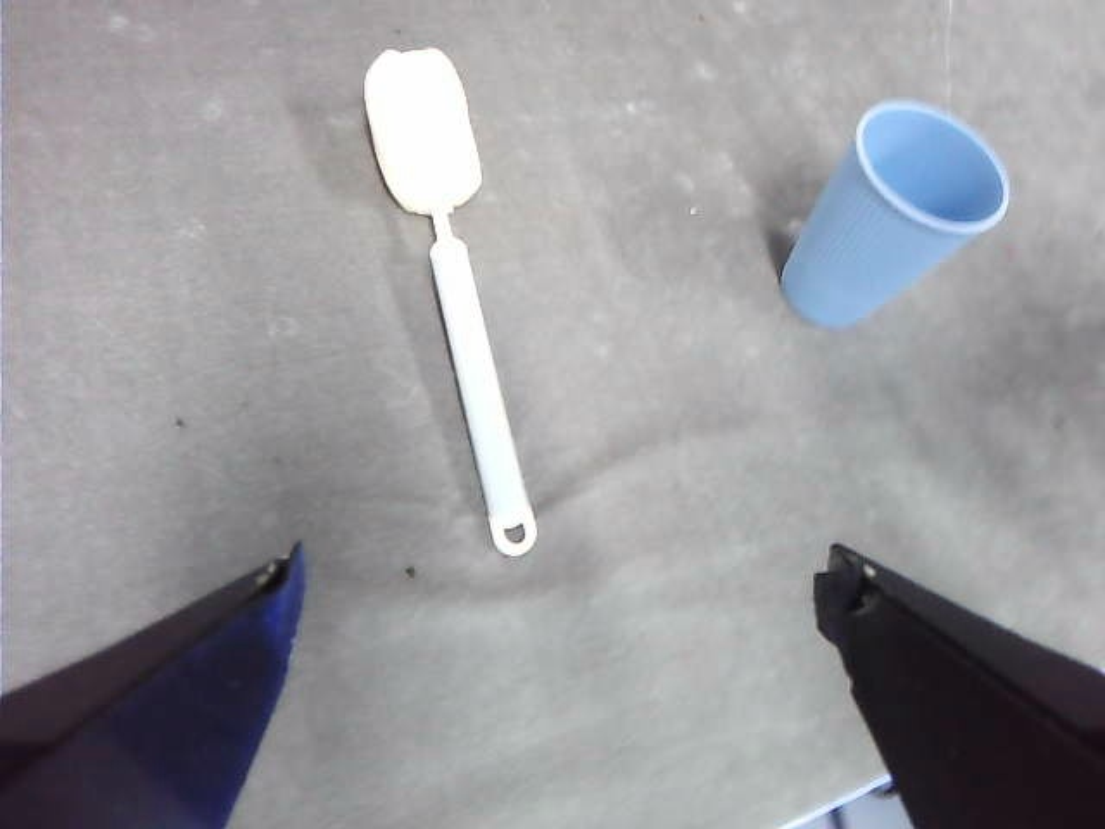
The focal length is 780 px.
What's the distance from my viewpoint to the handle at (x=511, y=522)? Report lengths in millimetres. Roughly 360 millimetres.
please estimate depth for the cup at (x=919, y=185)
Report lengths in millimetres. Roughly 418 millimetres.
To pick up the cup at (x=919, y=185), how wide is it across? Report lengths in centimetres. Roughly 7.2 centimetres.
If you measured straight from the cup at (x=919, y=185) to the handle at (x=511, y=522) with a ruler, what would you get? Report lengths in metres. Roughly 0.279 metres.
